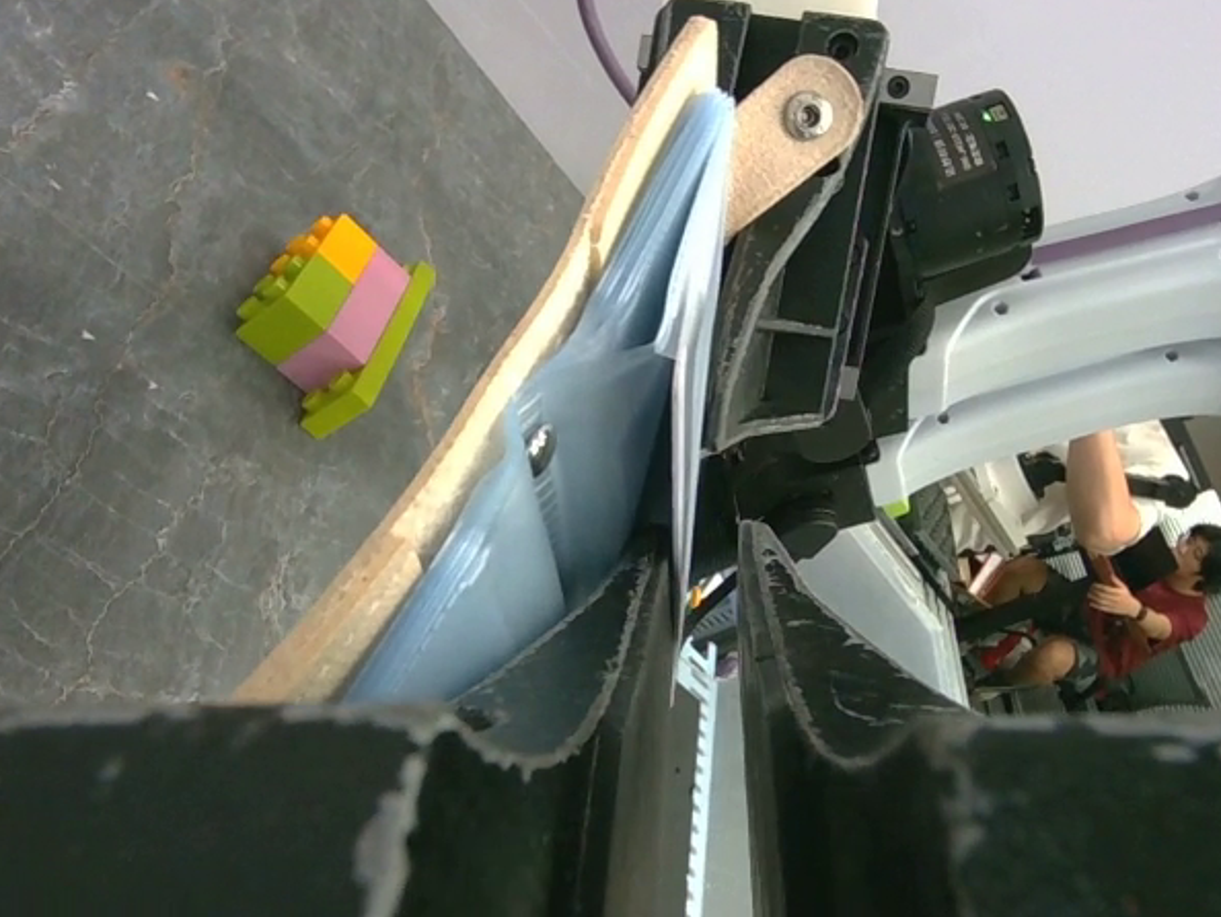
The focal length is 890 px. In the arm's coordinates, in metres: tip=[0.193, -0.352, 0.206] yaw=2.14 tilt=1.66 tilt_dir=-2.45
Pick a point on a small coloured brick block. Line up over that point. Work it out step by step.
Small coloured brick block: pixel (340, 348)
Where the gripper would land: (93, 843)
Error right in the picture ≈ -0.012 m (as if seen from straight overhead; perspective puts the point's pixel right of the landing spot)
Error up in the picture ≈ 0.174 m
Picture right, in the arm's axes = (cos(yaw), sin(yaw)) = (cos(2.14), sin(2.14)) = (-0.539, 0.842)
Picture up, in the arm's axes = (-sin(yaw), cos(yaw)) = (-0.842, -0.539)
Move = error right * picture right + error up * picture up = -0.012 * (-0.539, 0.842) + 0.174 * (-0.842, -0.539) = (-0.140, -0.104) m
Target = tip + move = (0.193, -0.352) + (-0.140, -0.104) = (0.053, -0.456) m
Length of the move = sqrt((-0.140)^2 + (-0.104)^2) = 0.174 m
Already lined up (within 0.02 m)? 0.174 >= 0.02, so no
